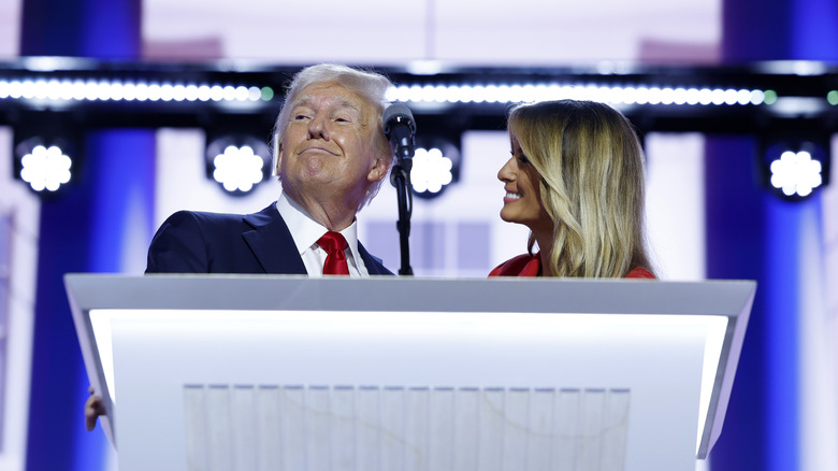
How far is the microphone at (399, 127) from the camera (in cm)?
322.9
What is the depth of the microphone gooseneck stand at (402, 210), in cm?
297.3
